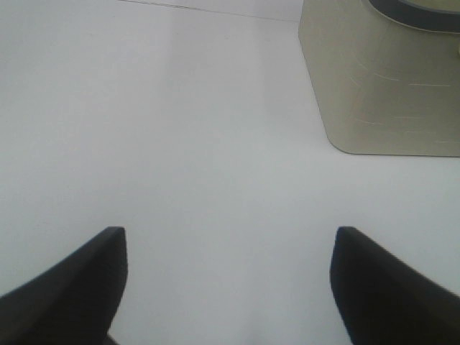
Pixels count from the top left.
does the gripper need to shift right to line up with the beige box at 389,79 Yes
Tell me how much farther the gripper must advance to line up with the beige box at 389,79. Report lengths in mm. 260
